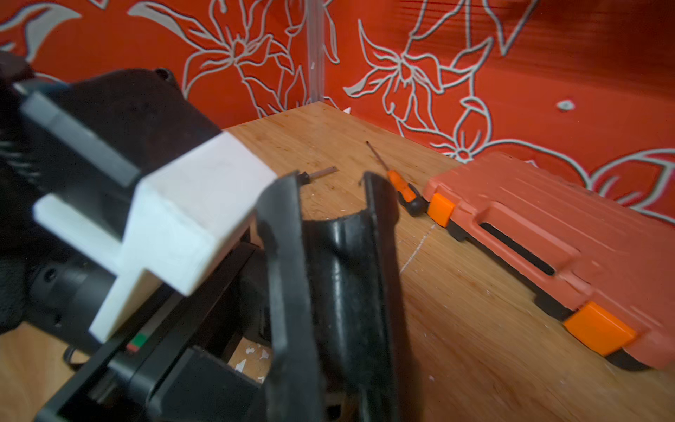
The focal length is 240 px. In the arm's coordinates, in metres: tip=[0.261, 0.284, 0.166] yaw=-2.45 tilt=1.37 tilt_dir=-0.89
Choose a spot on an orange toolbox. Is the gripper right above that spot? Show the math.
Orange toolbox: at (589, 252)
Where the gripper would land: (331, 340)
Error right in the image ≈ 0.282 m
Error up in the image ≈ 0.130 m
Image right, in the arm's axes = (cos(yaw), sin(yaw)) = (cos(-2.45), sin(-2.45)) = (-0.770, -0.638)
Image up, in the arm's axes = (-sin(yaw), cos(yaw)) = (0.638, -0.770)
Move = error right · image right + error up · image up = 0.282 · (-0.770, -0.638) + 0.130 · (0.638, -0.770) = (-0.134, -0.280) m
New position = tip + move = (0.261, 0.284) + (-0.134, -0.280) = (0.127, 0.004) m
Length of the move = √((-0.134)² + (-0.280)²) = 0.310 m
Lined up (within 0.02 m)? 0.310 ≥ 0.02, so no
